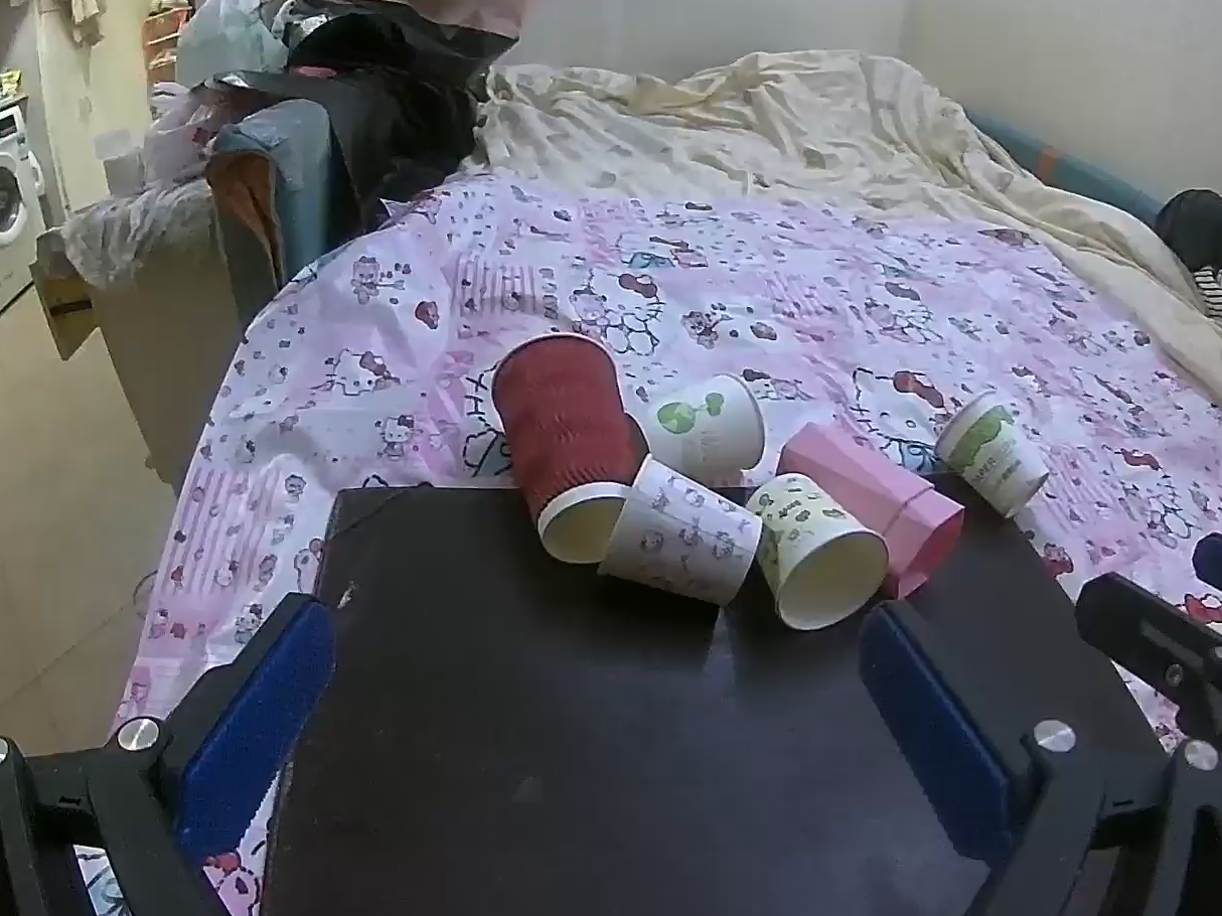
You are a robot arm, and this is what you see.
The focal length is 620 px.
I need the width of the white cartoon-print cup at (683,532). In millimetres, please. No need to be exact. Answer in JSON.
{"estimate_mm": 72}

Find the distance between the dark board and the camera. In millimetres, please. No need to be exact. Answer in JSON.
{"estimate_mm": 266}

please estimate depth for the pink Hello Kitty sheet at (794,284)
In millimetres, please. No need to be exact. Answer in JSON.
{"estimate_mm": 670}

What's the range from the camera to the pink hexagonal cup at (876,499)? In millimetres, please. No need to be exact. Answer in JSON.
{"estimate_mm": 339}

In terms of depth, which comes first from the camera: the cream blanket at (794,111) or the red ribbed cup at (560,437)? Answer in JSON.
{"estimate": "red ribbed cup"}

